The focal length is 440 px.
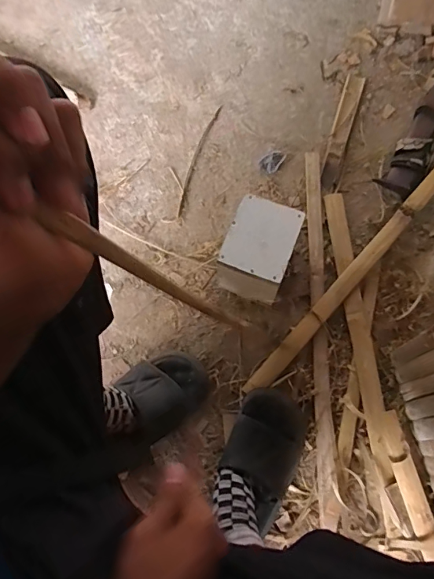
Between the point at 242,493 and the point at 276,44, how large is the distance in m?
0.886

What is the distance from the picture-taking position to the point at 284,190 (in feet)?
2.774

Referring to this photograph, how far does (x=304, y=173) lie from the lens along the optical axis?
0.846 metres

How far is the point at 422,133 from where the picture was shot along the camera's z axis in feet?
2.736

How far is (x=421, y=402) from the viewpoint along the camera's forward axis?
61.2cm

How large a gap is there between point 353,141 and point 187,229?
1.226 ft

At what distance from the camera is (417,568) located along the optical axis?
0.328 m

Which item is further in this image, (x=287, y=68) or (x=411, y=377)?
(x=287, y=68)

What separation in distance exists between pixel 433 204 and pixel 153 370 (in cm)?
60.4

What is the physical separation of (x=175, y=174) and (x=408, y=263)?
1.568 ft

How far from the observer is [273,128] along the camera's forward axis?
89.1 cm

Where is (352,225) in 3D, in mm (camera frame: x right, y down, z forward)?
(256, -120, 810)

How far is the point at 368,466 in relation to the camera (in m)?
0.676

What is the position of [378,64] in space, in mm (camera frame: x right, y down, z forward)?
(341, -474, 898)

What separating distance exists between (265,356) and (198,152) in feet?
1.414

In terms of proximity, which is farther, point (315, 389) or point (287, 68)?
point (287, 68)

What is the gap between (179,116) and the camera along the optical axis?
2.998 feet

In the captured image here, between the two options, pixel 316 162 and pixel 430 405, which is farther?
pixel 316 162

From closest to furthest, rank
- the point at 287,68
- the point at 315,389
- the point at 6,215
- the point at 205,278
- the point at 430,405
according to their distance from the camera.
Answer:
the point at 6,215
the point at 430,405
the point at 315,389
the point at 205,278
the point at 287,68

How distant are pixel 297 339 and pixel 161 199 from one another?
1.244ft

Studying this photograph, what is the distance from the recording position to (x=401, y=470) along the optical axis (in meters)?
0.639

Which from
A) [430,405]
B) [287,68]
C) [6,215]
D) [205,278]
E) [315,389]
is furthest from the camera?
[287,68]

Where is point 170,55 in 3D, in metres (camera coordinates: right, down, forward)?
(-0.097, -0.504, 0.958)
